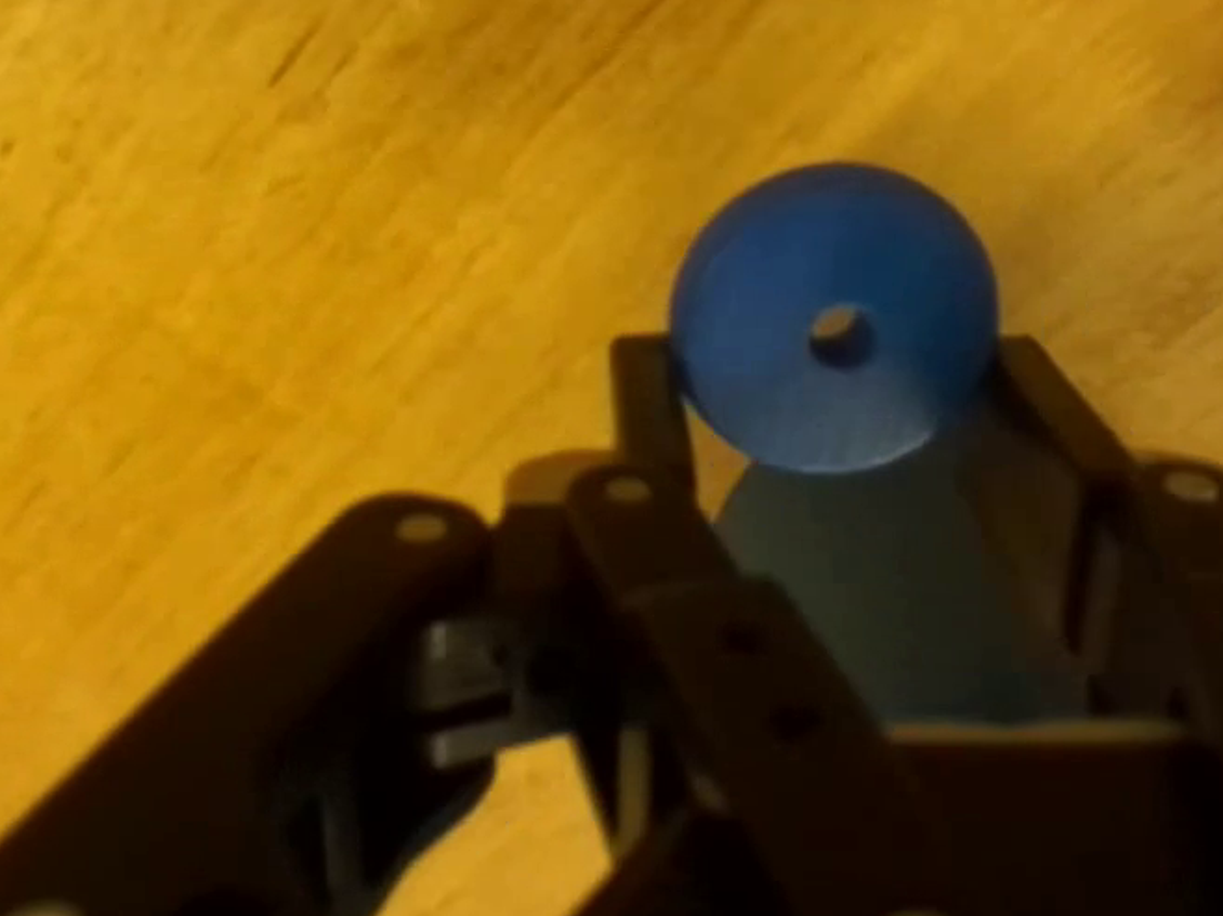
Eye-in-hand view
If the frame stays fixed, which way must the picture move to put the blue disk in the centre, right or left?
Left
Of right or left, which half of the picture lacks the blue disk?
Left
